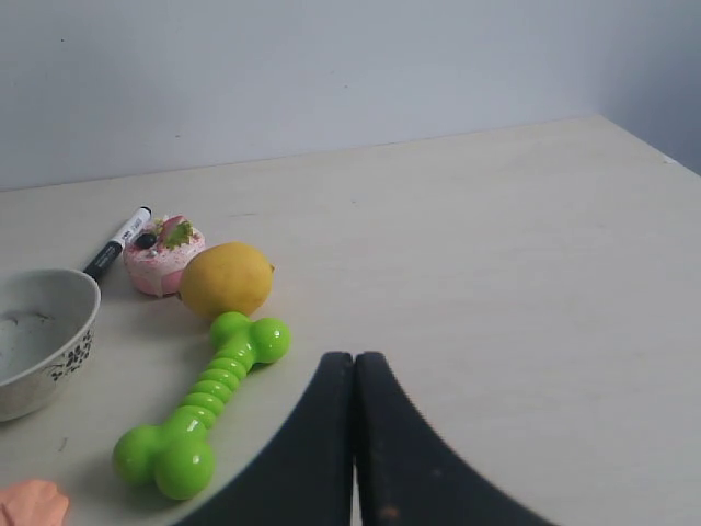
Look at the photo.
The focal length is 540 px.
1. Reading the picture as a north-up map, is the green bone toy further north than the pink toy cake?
No.
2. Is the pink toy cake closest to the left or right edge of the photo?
Left.
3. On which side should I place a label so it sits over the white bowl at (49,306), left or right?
Left.
